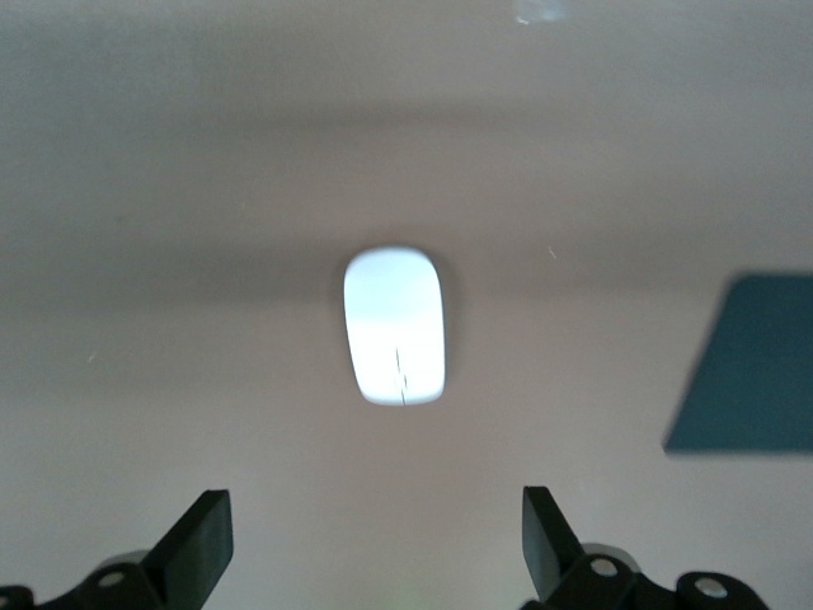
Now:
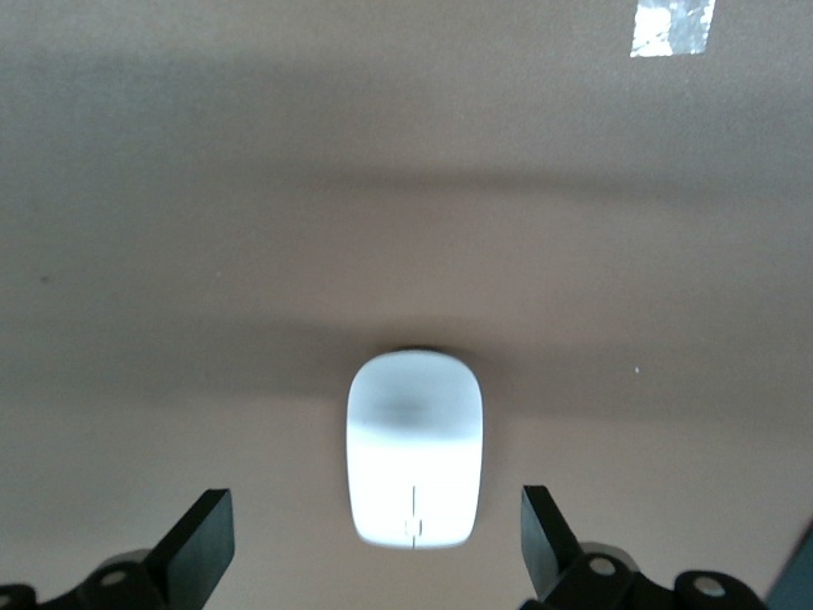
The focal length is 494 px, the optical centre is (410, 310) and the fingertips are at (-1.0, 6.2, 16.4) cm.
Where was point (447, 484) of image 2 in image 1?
[420, 346]
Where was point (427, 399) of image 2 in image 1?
[400, 282]
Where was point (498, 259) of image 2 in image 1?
[441, 176]
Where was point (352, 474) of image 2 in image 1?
[352, 343]
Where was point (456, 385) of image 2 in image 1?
[420, 272]
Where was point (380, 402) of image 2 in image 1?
[366, 286]
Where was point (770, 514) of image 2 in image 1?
[666, 355]
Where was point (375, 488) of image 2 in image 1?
[369, 352]
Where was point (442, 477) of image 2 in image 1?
[416, 340]
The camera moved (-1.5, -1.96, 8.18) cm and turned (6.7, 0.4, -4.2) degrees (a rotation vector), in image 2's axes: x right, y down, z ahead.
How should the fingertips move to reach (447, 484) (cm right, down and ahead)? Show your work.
Match in image 1: (420, 346)
Lens distortion: small
With the camera's turn undone = (420, 346) rotated by (-6.7, -0.4, 4.2) degrees = (412, 405)
Disparity in y = 405 - 484 = -79 px
Pixels from centre = 405 - 310 = 95 px
Depth = (focal length · move down - pixels from centre · move ahead) / disparity = (494 · (-1.96) - 95 · 8.18) / (-79) = (-968.24 - 777.1) / (-79) = -1745.34 / (-79) = 22.1 cm
Right of the camera = (x - centre x) · depth / focal length = (447 - 410) · 22.1 / 494 = 1.7 cm
Down from the camera = (y - centre y) · depth / focal length = (484 - 310) · 22.1 / 494 = 7.8 cm
Offset = (right, down, depth) - fingertips = (1.7, 7.8, 22.1) - (-1.0, 6.2, 16.4) = (2.7, 1.6, 5.7) cm
Between the fingers? no
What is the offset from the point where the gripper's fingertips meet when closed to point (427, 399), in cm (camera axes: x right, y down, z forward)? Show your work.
Match in image 1: (400, 282)
Lens distortion: small
With the camera's turn undone = (400, 282) rotated by (-6.7, -0.4, 4.2) degrees = (397, 339)
Disparity in y = 339 - 399 = -60 px
Pixels from centre = 339 - 310 = 29 px
Depth = (focal length · move down - pixels from centre · move ahead) / disparity = (494 · (-1.96) - 29 · 8.18) / (-60) = (-968.24 - 237.22) / (-60) = -1205.46 / (-60) = 20.1 cm
Right of the camera = (x - centre x) · depth / focal length = (427 - 410) · 20.1 / 494 = 0.7 cm
Down from the camera = (y - centre y) · depth / focal length = (399 - 310) · 20.1 / 494 = 3.6 cm
Offset = (right, down, depth) - fingertips = (0.7, 3.6, 20.1) - (-1.0, 6.2, 16.4) = (1.7, -2.6, 3.7) cm
Between the fingers? no
